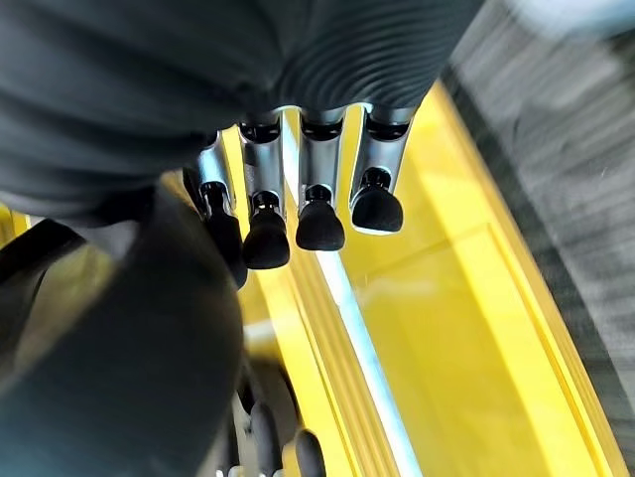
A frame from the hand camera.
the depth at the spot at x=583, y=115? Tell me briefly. The z-distance from the camera to the spot at x=583, y=115 is 497 mm.
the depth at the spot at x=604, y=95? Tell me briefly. The z-distance from the camera to the spot at x=604, y=95 is 476 mm.
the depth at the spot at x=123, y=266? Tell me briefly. The z-distance from the camera to the spot at x=123, y=266 is 73 mm.
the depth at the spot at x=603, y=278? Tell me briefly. The z-distance from the camera to the spot at x=603, y=278 is 507 mm.
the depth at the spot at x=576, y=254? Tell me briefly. The z-distance from the camera to the spot at x=576, y=254 is 531 mm.
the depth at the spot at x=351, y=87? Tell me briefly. The z-distance from the camera to the spot at x=351, y=87 is 70 mm.
